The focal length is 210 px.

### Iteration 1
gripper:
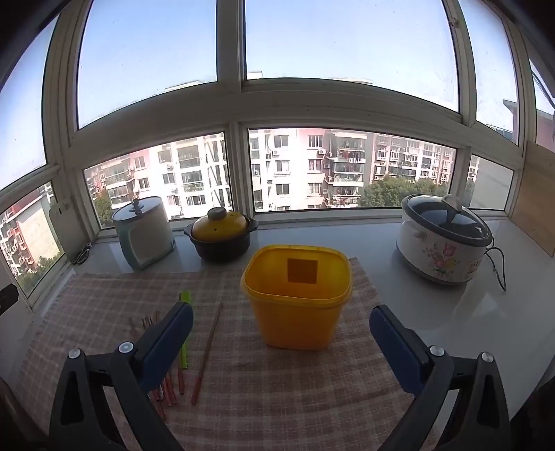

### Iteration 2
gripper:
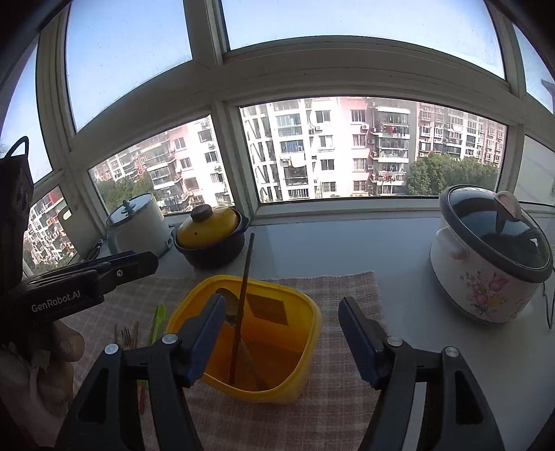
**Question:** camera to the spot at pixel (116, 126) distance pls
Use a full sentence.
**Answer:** Looking through the camera, the spot at pixel (116, 126) is about 16.4 in away.

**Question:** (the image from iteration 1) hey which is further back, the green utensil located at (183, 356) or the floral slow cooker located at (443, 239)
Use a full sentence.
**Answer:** Of the green utensil located at (183, 356) and the floral slow cooker located at (443, 239), the more distant from the viewpoint is the floral slow cooker.

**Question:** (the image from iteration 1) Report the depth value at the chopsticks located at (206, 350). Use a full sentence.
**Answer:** From the lens, the chopsticks located at (206, 350) are about 12.6 in away.

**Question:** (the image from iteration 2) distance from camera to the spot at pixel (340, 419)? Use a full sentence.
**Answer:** The depth of the spot at pixel (340, 419) is 7.6 in.

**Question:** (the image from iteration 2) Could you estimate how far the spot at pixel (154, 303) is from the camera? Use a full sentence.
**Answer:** The spot at pixel (154, 303) lies at roughly 15.5 in from the camera.

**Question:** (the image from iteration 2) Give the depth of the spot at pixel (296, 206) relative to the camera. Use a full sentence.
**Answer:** The spot at pixel (296, 206) sits 23.0 in from the camera.

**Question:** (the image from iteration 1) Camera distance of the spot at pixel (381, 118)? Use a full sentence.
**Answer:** Looking through the camera, the spot at pixel (381, 118) is about 19.9 in away.

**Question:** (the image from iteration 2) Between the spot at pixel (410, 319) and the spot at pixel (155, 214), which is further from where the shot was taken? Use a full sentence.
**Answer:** For the spot at pixel (155, 214) versus the spot at pixel (410, 319), the deeper object is the spot at pixel (155, 214).

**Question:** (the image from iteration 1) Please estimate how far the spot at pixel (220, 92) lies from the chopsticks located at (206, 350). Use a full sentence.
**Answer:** The chopsticks located at (206, 350) lie at a distance from the spot at pixel (220, 92) of about 23.8 in.

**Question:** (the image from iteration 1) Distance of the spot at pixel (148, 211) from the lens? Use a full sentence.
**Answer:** The spot at pixel (148, 211) appears at a camera distance of 19.0 in.

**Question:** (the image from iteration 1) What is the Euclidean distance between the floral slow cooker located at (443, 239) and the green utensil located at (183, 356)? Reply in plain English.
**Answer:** Straight-line distance, the floral slow cooker located at (443, 239) to the green utensil located at (183, 356): 21.6 in.

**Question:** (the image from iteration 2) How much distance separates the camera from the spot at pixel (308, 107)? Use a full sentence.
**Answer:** The distance between the camera and the spot at pixel (308, 107) comes out to 16.8 in.

